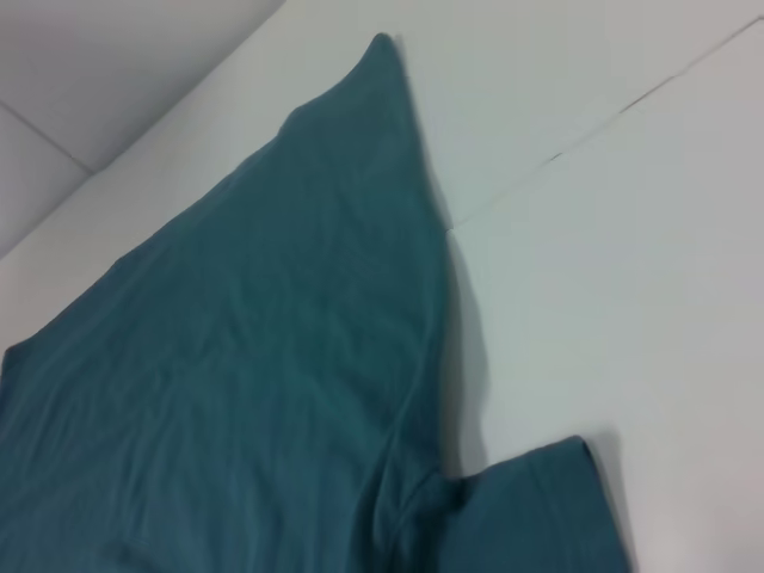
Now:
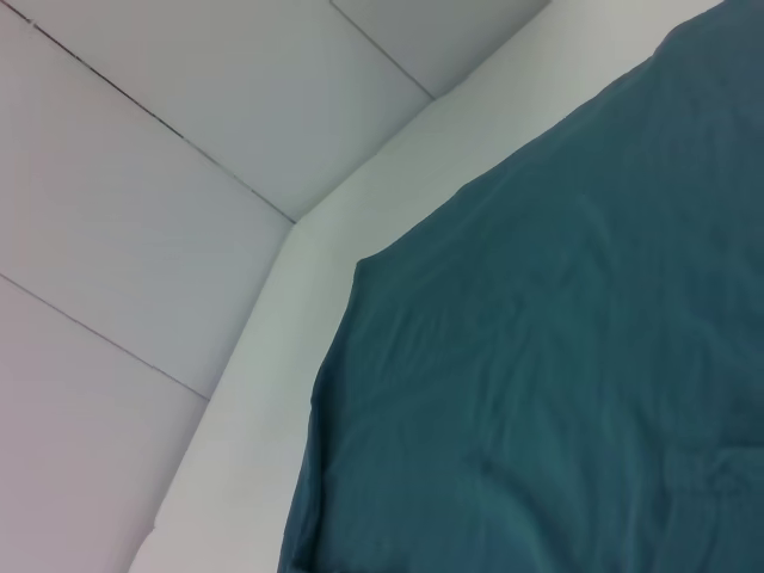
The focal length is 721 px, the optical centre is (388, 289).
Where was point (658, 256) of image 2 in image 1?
[280, 318]
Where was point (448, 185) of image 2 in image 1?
[103, 261]
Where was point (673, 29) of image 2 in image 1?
[294, 110]
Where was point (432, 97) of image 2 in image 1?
[91, 172]
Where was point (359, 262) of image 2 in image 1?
[8, 349]
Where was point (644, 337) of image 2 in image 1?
[266, 396]
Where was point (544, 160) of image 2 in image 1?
[191, 232]
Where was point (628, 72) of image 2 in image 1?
[260, 149]
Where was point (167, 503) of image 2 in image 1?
out of view
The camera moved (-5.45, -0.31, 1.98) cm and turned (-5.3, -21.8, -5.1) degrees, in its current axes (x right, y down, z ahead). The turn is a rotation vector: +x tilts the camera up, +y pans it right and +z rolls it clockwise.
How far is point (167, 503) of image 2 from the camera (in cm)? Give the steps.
In image 1: out of view, so can't triangulate
Estimated depth ≈ 94.8 cm
